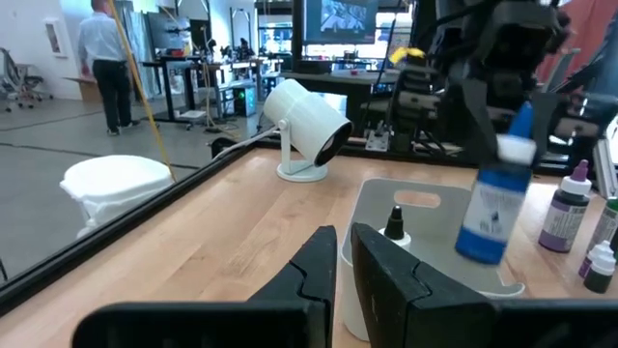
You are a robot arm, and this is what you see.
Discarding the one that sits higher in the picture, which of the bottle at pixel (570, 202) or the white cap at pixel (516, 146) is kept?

The bottle

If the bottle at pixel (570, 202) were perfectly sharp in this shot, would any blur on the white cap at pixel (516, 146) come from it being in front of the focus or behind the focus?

In front of the focus

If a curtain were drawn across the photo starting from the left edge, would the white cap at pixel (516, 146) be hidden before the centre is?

No

